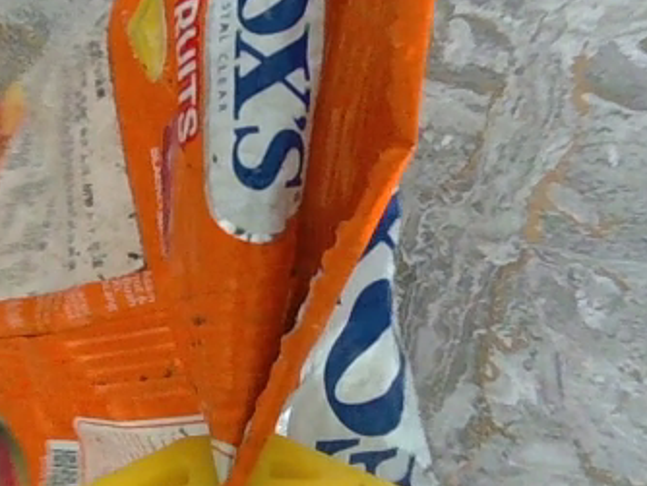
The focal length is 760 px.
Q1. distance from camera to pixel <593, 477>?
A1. roughly 19.5 centimeters

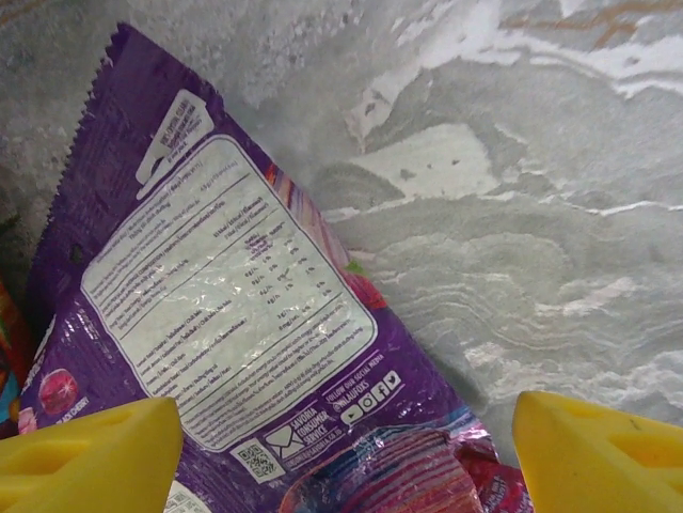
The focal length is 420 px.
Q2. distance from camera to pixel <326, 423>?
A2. roughly 10.1 centimeters

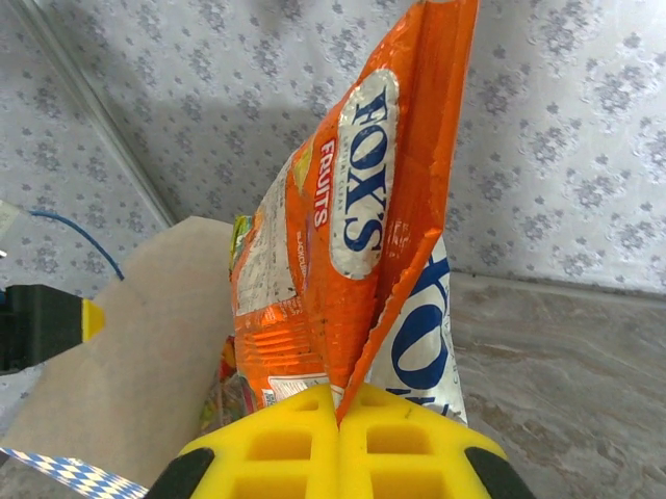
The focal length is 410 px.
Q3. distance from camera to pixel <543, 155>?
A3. roughly 48.6 centimeters

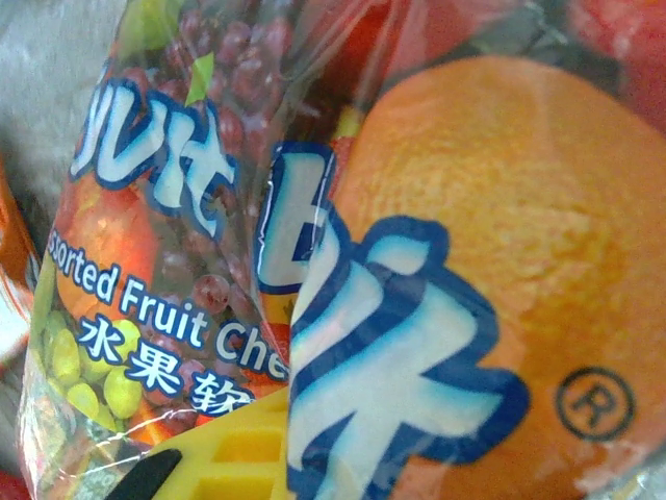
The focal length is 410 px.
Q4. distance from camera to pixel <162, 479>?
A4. roughly 5.7 centimeters

